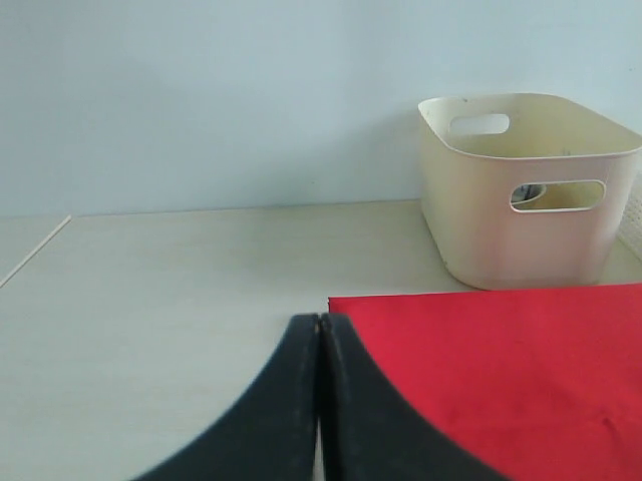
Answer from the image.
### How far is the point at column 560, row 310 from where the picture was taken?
~17.3 in.

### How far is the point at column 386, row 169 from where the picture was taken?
~26.1 in.

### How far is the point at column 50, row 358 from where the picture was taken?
~16.9 in.

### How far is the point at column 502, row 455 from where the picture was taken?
~12.4 in.

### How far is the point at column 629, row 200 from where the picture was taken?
~21.1 in.

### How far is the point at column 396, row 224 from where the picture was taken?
~24.4 in.

